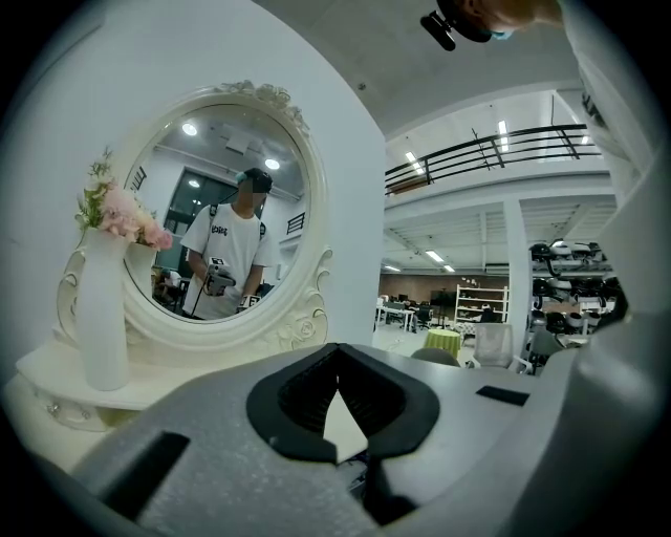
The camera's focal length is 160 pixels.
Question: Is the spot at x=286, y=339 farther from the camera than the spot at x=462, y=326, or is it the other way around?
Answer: the spot at x=462, y=326

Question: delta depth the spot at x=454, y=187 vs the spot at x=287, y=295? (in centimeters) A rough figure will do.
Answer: 156 centimeters

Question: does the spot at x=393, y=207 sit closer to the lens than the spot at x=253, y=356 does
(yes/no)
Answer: no

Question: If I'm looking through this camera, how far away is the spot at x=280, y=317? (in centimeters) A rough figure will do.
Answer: 35 centimeters

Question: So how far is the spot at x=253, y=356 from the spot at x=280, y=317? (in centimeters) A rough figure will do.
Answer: 11 centimeters

